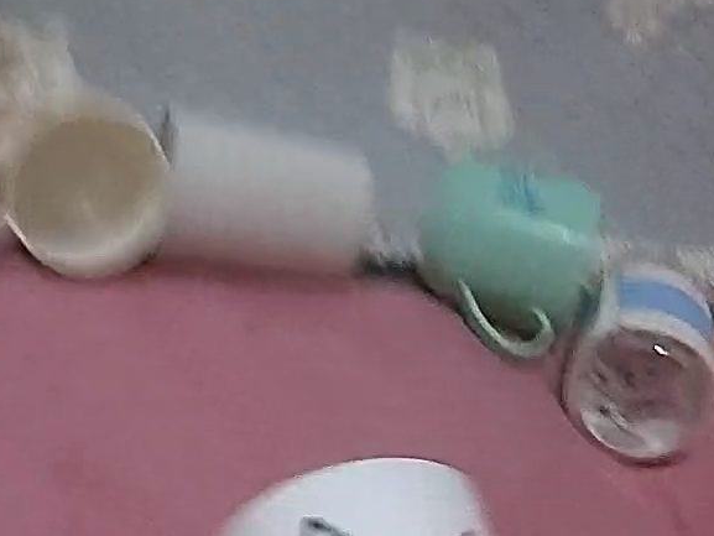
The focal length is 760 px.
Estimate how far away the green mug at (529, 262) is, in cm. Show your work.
Real size ≈ 9.6 cm
Edge pixels: (424, 218), (591, 288)
Size in the image = sqrt((591 - 424)^2 + (288 - 218)^2) = 181 px
Depth = focal length * real size / size in the image = 760 * 9.6 / 181 = 40.3 cm
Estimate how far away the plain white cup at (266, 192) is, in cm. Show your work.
Real size ≈ 7.1 cm
Edge pixels: (259, 268), (273, 132)
Size in the image = sqrt((273 - 259)^2 + (268 - 132)^2) = 137 px
Depth = focal length * real size / size in the image = 760 * 7.1 / 137 = 39.4 cm
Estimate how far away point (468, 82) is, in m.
0.485
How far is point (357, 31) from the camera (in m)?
0.469
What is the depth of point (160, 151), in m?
0.348
